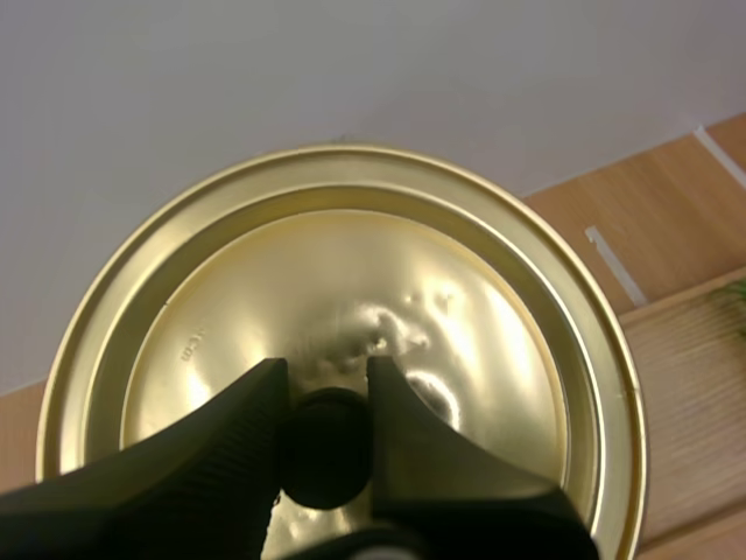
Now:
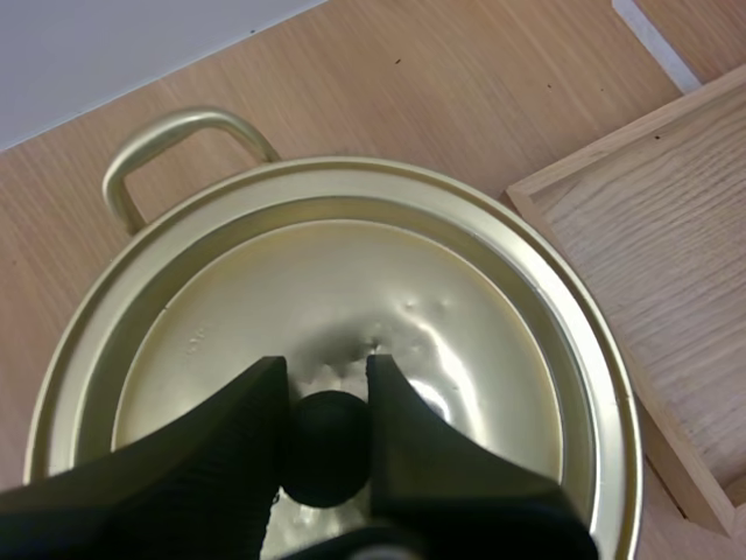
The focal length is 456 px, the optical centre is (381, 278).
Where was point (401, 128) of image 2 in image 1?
hidden
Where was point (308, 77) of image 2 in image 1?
hidden
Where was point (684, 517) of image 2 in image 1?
out of view
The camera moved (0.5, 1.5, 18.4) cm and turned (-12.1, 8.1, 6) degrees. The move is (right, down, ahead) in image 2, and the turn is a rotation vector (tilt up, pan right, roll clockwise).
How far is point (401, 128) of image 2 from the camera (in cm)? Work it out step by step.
Match in image 1: hidden, so can't triangulate
Estimated depth ≈ 23.4 cm
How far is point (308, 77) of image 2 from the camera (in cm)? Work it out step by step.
Match in image 1: hidden, so can't triangulate
Estimated depth ≈ 24.1 cm
